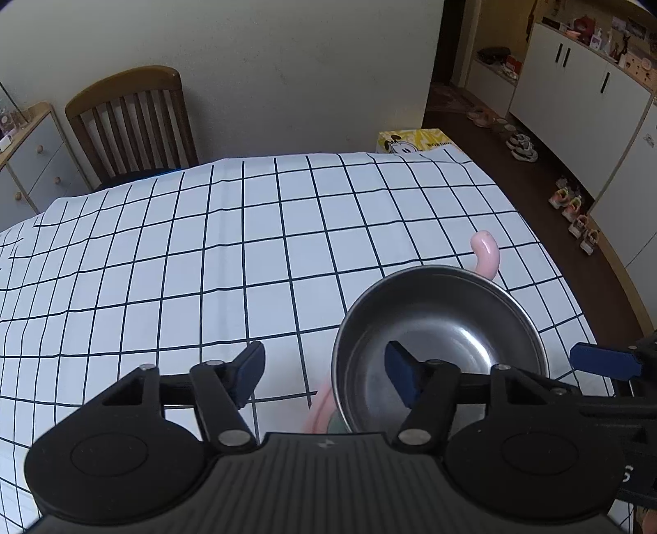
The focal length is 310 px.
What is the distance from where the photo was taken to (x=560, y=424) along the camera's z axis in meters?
0.051

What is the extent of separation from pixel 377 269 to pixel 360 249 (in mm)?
24

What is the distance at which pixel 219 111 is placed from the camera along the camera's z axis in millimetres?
822

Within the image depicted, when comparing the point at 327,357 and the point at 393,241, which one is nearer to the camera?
the point at 327,357

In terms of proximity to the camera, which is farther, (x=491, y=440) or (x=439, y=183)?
(x=439, y=183)

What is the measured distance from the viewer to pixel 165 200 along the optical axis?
0.302 metres

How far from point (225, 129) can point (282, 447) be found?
1.014 m

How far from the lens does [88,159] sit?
75.2 centimetres

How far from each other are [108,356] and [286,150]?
0.942m

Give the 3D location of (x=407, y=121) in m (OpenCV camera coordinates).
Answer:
(0.299, -0.551, 0.985)

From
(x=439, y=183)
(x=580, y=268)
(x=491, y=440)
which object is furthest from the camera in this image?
(x=580, y=268)

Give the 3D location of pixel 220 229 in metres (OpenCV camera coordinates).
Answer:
(-0.099, -0.043, 0.278)

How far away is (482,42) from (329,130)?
2084mm

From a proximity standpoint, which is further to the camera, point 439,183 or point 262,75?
point 262,75

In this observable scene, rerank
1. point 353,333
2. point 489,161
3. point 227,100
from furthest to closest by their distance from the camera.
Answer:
point 489,161 > point 227,100 > point 353,333

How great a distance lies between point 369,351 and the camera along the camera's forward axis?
16.8 centimetres

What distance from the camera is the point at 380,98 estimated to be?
0.894m

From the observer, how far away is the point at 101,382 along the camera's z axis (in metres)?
0.189

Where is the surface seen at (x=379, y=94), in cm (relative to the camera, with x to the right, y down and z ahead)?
(17.9, -59.2, 87.9)

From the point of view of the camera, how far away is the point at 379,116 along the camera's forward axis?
3.136 ft

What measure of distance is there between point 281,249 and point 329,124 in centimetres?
83.9

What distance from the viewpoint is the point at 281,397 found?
195mm

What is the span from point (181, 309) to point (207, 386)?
17.0cm
